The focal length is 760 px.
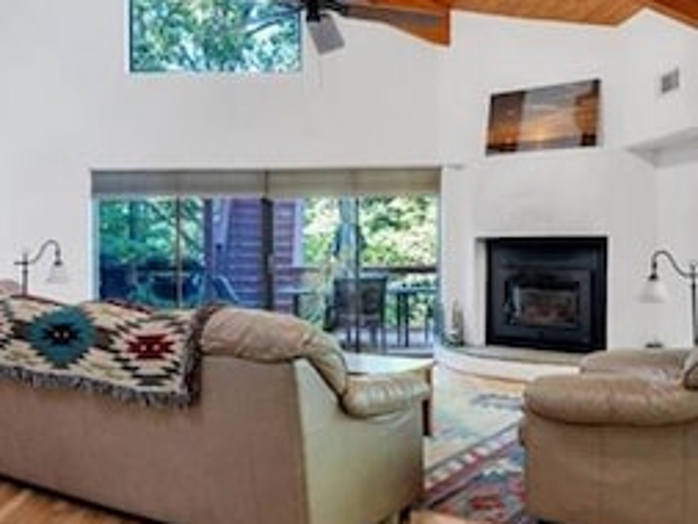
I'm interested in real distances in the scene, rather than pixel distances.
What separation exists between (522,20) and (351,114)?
1.87m

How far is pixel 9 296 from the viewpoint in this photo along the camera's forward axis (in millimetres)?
3615

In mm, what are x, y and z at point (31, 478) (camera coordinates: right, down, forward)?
(-1485, 1008, 3507)

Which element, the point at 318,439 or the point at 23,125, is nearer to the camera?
the point at 318,439

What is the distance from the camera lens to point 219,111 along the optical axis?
7800 millimetres

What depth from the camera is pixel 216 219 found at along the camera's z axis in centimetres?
806

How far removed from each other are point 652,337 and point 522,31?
9.66ft

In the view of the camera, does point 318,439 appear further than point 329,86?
No

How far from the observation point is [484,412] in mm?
5323

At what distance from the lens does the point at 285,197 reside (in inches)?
314

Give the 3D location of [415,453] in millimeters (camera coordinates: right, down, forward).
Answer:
(279, 828, 3314)

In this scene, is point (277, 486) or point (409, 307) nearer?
point (277, 486)

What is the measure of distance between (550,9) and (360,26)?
199 centimetres

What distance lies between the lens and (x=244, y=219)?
807 centimetres

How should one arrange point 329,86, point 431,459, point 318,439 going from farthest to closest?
point 329,86
point 431,459
point 318,439

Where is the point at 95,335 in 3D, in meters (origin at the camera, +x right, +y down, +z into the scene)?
(-1.03, 0.29, 3.04)

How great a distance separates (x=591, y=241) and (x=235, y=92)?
3807mm

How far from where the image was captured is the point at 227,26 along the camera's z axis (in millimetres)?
7929

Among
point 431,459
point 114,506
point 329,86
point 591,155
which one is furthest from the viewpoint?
point 329,86

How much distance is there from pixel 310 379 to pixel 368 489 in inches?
24.3

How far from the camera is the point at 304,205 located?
8.05 metres

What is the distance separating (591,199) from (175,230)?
13.8 ft

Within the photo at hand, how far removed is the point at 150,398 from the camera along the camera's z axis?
2.92m
